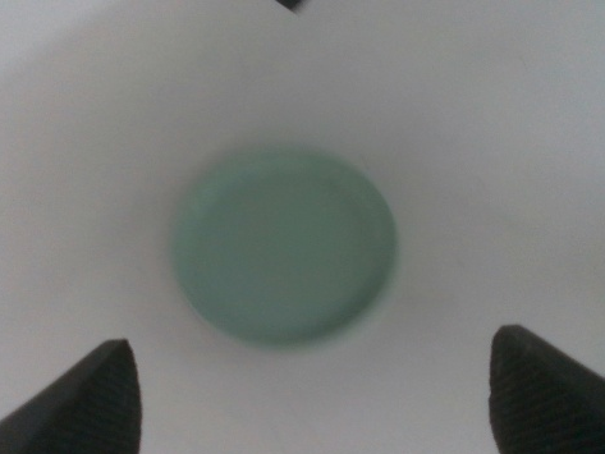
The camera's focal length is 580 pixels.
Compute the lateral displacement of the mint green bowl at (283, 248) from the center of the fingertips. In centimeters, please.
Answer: left: 1.7 centimetres
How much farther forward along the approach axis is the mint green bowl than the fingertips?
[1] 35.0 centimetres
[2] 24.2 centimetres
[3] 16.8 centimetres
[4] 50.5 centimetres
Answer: [1] 35.0 centimetres
